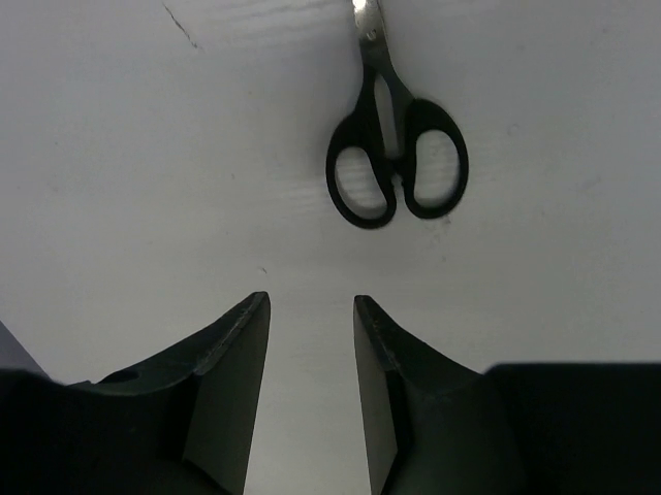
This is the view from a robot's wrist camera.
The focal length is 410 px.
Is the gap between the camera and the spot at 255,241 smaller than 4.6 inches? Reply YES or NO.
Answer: NO.
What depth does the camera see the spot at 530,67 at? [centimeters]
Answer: 14.4 centimeters.
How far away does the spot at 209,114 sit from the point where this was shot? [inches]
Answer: 6.6 inches.
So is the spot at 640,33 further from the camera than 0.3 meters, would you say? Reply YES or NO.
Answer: NO.
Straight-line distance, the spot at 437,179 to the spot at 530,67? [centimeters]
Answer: 5.3 centimeters.
